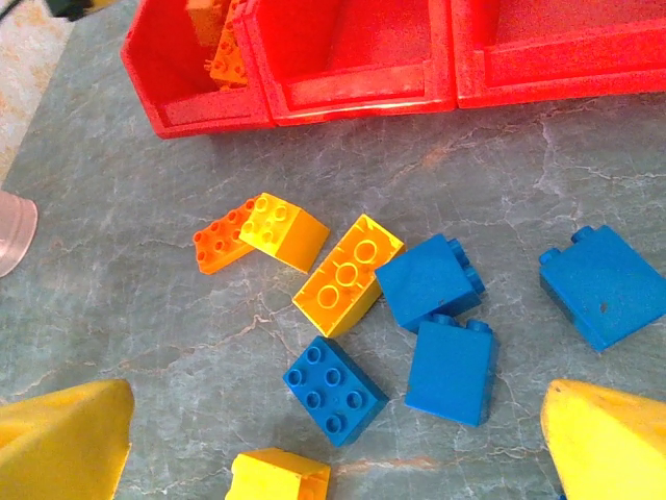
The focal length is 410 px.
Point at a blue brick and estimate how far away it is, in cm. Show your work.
Position in the image: (333, 391)
Endpoints: (299, 357), (366, 426)
Span in the image = √((366 - 299)² + (426 - 357)²) = 96 px
True span ≈ 4.9 cm
Depth = focal length × true span / span in the image = 410 × 4.9 / 96 = 20.9 cm
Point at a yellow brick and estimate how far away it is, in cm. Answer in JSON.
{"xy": [346, 275], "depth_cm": 22.7}
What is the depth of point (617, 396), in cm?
8.1
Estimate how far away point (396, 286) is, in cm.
19.7
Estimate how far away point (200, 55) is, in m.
0.348
